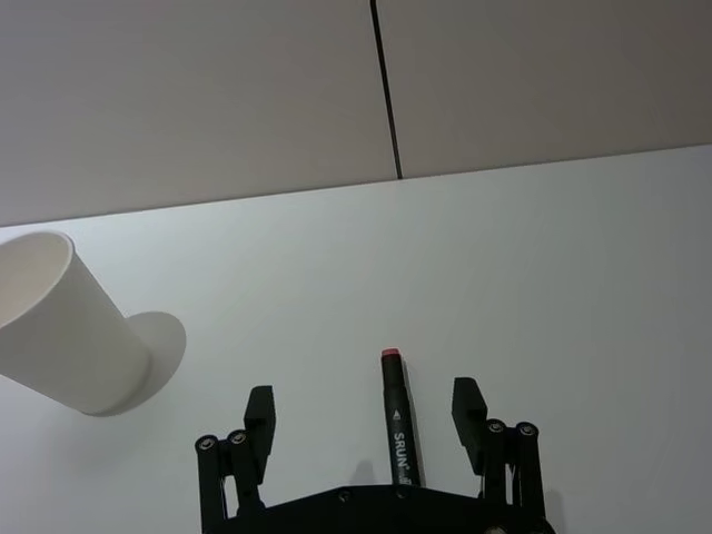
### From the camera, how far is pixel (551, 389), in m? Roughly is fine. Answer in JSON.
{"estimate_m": 0.27}

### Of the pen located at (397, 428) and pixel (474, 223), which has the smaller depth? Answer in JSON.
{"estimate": "pen located at (397, 428)"}

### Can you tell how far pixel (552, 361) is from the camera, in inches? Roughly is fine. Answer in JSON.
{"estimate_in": 11}

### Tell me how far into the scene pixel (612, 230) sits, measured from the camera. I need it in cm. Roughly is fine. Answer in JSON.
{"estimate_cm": 34}

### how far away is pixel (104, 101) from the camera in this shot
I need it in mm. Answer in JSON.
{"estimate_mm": 391}

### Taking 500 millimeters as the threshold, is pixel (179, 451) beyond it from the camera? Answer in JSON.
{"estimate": false}

